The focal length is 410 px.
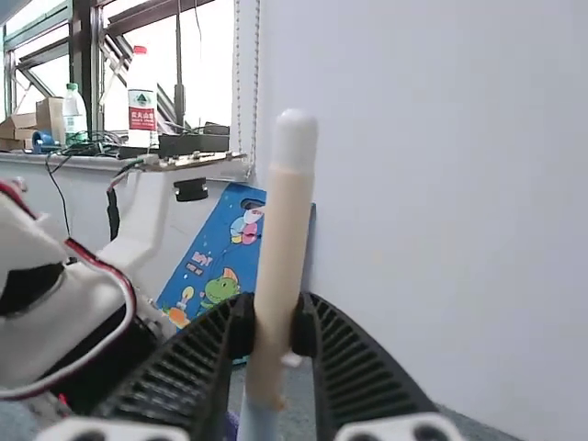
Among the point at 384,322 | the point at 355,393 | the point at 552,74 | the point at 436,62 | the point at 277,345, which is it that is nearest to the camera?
the point at 355,393

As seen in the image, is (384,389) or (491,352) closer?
(384,389)

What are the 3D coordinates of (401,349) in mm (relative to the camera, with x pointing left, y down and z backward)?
(-126, 165, -532)

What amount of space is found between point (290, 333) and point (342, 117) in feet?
1.563

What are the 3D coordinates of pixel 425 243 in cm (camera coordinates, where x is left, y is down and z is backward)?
(-14.9, 2.8, -50.0)

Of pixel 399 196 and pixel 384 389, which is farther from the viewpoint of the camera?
pixel 399 196

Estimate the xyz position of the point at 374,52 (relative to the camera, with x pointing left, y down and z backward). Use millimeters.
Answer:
(-91, -213, -527)

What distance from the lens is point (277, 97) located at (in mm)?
633

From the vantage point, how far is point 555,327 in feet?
1.376

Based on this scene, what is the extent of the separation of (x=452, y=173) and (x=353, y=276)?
190 millimetres

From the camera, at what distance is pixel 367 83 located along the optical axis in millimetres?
535

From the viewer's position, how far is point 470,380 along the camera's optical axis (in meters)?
0.479

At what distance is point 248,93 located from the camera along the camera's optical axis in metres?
0.664

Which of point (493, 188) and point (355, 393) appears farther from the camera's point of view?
point (493, 188)

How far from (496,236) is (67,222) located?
1.135m

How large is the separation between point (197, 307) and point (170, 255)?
0.260 meters

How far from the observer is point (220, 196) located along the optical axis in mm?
682

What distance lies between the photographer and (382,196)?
1.747ft

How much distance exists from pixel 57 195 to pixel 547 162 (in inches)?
48.86

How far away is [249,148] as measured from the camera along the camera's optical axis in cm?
66.8

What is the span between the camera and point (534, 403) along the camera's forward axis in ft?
1.436

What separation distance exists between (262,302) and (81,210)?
1151mm

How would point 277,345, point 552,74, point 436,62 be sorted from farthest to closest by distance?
point 436,62, point 552,74, point 277,345
